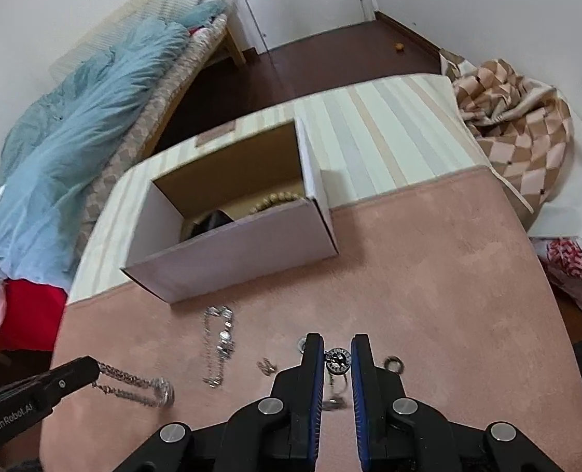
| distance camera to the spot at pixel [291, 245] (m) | 0.25 |
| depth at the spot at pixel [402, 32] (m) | 1.62 |
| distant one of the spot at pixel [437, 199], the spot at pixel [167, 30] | spot at pixel [167, 30] |
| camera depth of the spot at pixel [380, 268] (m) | 0.25 |
